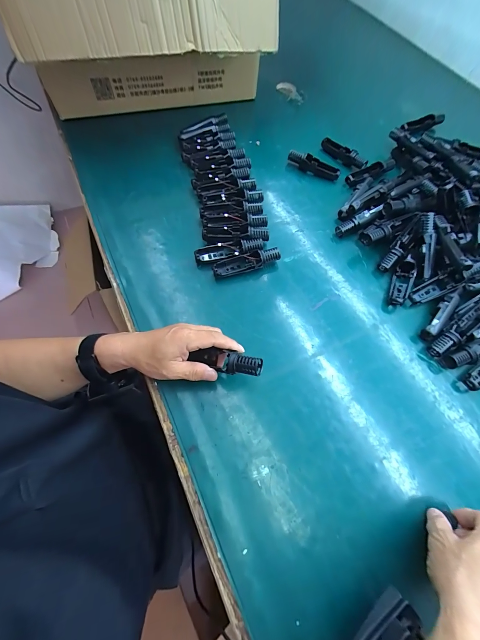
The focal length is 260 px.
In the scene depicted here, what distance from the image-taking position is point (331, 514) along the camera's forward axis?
12.79 inches

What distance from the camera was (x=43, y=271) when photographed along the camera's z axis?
133.1 centimetres

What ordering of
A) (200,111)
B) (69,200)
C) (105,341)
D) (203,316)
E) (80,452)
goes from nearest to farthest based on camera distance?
1. (80,452)
2. (105,341)
3. (203,316)
4. (200,111)
5. (69,200)

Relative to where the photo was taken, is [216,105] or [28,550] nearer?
[28,550]

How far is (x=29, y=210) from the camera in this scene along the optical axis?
130.7cm

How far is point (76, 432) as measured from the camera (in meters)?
0.305

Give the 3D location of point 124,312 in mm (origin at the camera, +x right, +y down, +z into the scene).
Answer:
(-190, -12, 429)

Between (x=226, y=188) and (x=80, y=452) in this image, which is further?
(x=226, y=188)

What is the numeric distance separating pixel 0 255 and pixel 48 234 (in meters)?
0.229

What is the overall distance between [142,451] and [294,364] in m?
0.287

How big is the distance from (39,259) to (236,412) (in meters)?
1.450

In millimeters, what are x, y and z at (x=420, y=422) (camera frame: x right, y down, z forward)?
(258, 146, 373)

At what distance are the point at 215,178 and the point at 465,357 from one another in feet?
1.759

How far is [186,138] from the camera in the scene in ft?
1.968

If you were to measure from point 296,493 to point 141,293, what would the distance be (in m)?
0.371

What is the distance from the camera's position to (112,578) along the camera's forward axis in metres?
0.242

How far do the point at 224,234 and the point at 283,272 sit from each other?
0.129 m

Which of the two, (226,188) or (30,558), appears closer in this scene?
(30,558)

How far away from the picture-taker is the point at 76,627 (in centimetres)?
19.4

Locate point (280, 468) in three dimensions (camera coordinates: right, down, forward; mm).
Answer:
(53, 193, 340)

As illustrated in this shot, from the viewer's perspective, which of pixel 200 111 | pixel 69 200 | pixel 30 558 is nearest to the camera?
pixel 30 558

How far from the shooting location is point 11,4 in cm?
45.5

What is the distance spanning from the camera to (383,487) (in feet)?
1.119
